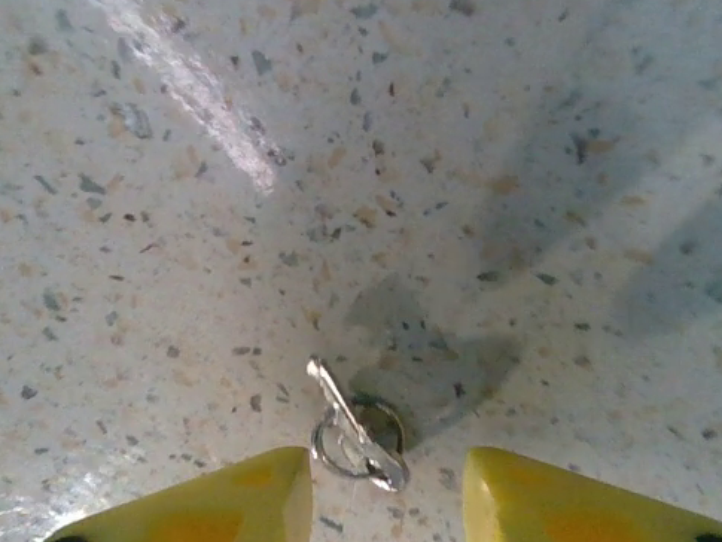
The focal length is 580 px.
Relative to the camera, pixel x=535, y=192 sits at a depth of 77 mm.
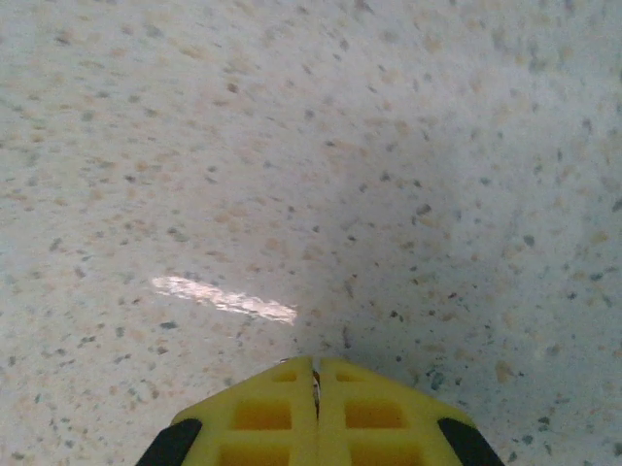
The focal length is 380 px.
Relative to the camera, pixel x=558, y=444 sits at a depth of 98 mm.
